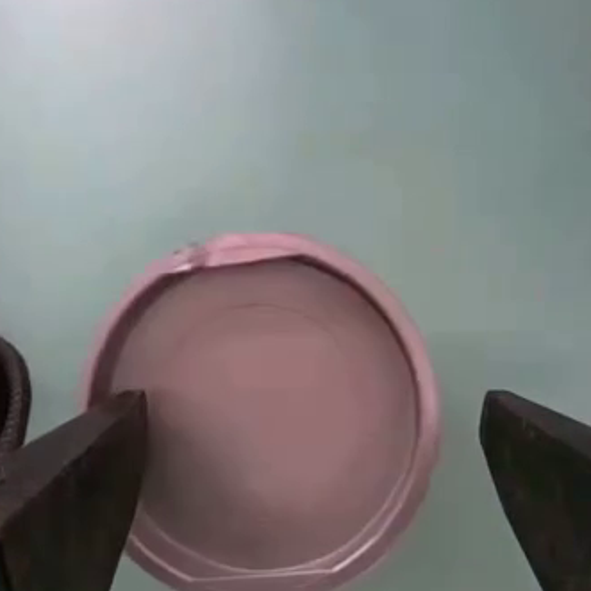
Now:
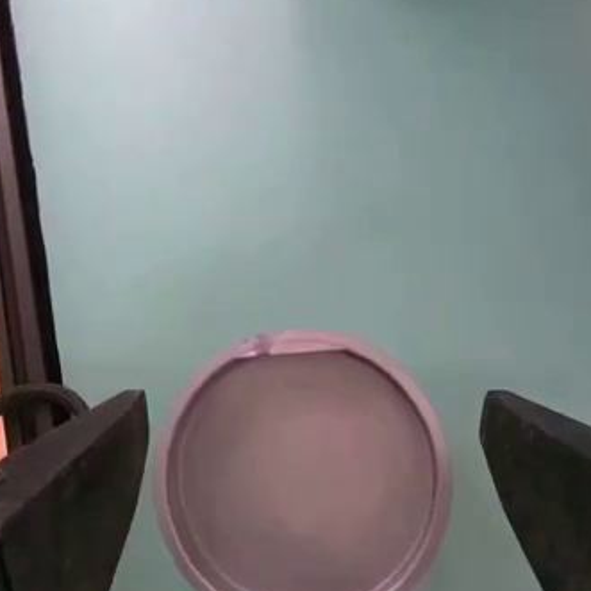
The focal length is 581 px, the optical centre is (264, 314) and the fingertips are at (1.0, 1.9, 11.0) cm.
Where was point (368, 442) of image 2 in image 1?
[338, 374]
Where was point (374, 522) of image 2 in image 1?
[344, 466]
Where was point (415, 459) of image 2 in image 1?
[392, 386]
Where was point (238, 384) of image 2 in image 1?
[173, 307]
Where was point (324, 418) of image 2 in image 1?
[277, 342]
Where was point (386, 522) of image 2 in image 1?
[361, 470]
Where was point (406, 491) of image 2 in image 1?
[385, 435]
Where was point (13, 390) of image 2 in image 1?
out of view
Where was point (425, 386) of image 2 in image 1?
[406, 313]
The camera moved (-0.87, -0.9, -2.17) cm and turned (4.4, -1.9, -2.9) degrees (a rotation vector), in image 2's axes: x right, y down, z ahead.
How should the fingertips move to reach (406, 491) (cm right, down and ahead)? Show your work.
Same point in image 1: (385, 435)
Lens distortion: small
With the camera's turn undone = (385, 435) rotated by (-4.4, 1.9, 2.9) degrees = (400, 490)
Disparity in x = 400 − 406 = -6 px, too small to triangulate
Depth ≈ 11.5 cm
Right of the camera = (x − centre x) × depth / focal length = (406 − 264) × 11.5 / 581 = 2.8 cm
Down from the camera = (y − centre y) × depth / focal length = (491 − 314) × 11.5 / 581 = 3.5 cm
From the fingertips = (right, down, depth) − fingertips = (2.8, 3.5, 11.5) − (1.0, 1.9, 11.0) = (1.8, 1.6, 0.5) cm
Would closing now pinch that exact spot? maybe
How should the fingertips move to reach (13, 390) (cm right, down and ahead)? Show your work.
Same point in image 1: out of view, so can't triangulate
Depth ≈ 20.9 cm
Right of the camera = (x − centre x) × depth / focal length = (13 − 264) × 20.9 / 581 = -9.0 cm
Down from the camera = (y − centre y) × depth / focal length = (390 − 314) × 20.9 / 581 = 2.7 cm
From the fingertips = (right, down, depth) − fingertips = (-9.0, 2.7, 20.9) − (1.0, 1.9, 11.0) = (-10.0, 0.8, 9.9) cm
Would closing now pinch that exact spot? no
